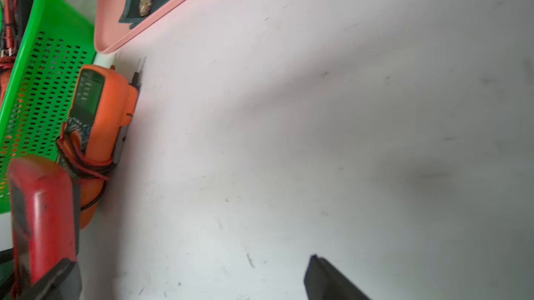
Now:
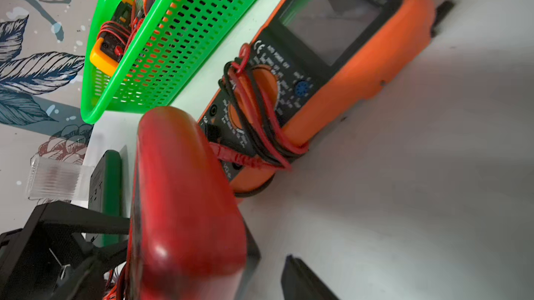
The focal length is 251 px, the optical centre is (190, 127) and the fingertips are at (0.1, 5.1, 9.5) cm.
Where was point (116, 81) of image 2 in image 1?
out of view
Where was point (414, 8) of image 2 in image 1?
[110, 80]
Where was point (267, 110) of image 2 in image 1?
[76, 151]
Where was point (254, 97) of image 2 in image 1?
[70, 148]
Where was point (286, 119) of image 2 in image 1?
[85, 149]
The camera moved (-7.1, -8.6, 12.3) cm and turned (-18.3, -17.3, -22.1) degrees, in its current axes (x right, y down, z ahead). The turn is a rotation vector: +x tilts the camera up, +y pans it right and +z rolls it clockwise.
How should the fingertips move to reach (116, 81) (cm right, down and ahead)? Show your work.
In image 1: out of view, so can't triangulate
Depth: about 26.0 cm
Right of the camera: about -7.6 cm
Down from the camera: about -4.4 cm
From the fingertips = (right, down, depth) - fingertips = (-7.6, -4.4, 26.0) - (0.1, 5.1, 9.5) = (-7.7, -9.5, 16.5) cm
Between the fingers? no
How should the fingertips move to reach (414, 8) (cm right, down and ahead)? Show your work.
In image 1: (110, 80)
Lens distortion: small
With the camera's turn undone = (110, 80) rotated by (18.3, 17.3, 22.1) degrees = (224, -22)
Disparity in x = 224 - 414 = -190 px
Pixels from centre = 224 - 190 = 34 px
Depth = (focal length * move right - pixels from centre * move ahead) / disparity = (251 * (-7.1) - 34 * 12.3) / (-190) = (-1782.1 - 418.2) / (-190) = -2200.3 / (-190) = 11.6 cm
Right of the camera: about 10.4 cm
Down from the camera: about -5.1 cm
From the fingertips = (right, down, depth) - fingertips = (10.4, -5.1, 11.6) - (0.1, 5.1, 9.5) = (10.3, -10.2, 2.1) cm
Between the fingers? no
